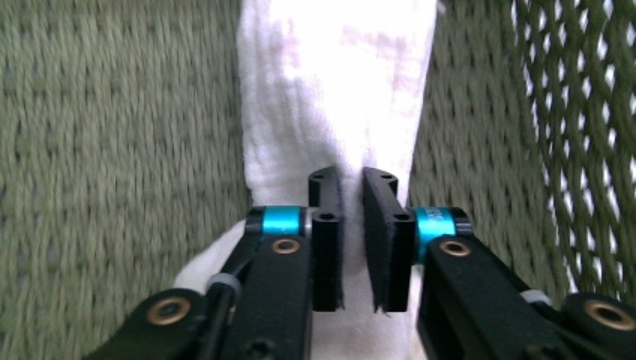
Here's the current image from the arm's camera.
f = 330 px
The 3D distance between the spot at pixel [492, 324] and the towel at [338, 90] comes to 78mm.
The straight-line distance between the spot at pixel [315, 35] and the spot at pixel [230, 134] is 57mm.
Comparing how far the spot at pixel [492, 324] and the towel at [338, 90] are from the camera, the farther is the towel at [338, 90].
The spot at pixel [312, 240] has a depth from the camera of 78mm.
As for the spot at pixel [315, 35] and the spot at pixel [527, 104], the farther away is the spot at pixel [527, 104].
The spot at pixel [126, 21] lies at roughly 142mm from the camera.
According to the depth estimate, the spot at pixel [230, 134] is 140mm from the camera.
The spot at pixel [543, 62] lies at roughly 150mm from the camera.
